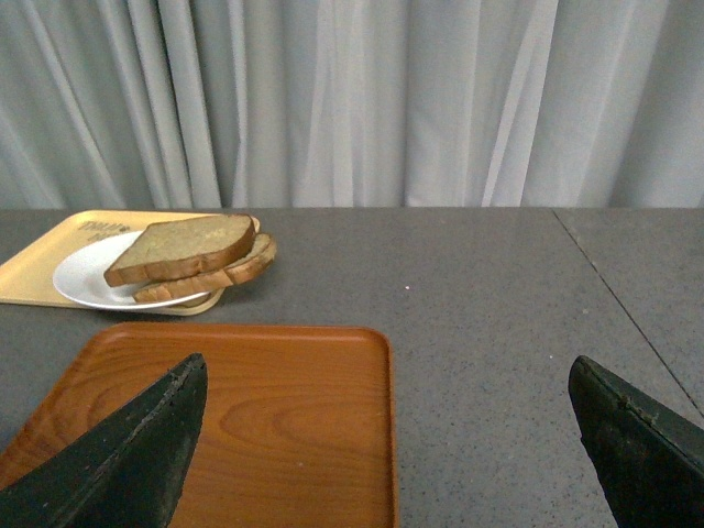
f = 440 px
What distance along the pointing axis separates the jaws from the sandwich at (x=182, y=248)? Something like 0.342 m.
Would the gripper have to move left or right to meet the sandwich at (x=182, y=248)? Left.
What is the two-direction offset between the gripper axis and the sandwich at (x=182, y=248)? Go 0.192 m left and 0.146 m down.
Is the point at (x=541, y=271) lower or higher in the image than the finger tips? The point at (x=541, y=271) is higher in the image.
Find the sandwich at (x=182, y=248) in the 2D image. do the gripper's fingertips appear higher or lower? In the 2D image, the gripper's fingertips appear lower than the sandwich at (x=182, y=248).
